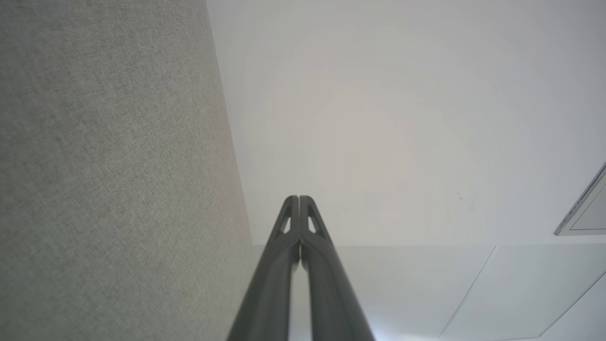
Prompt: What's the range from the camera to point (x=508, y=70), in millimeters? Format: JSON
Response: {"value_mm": 460}

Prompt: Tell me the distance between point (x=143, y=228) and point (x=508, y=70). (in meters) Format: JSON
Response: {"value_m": 0.658}

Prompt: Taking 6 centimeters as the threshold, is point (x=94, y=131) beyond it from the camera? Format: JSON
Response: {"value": true}

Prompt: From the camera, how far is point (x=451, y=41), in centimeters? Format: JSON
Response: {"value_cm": 45.0}

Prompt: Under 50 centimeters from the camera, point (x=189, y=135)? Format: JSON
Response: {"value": true}

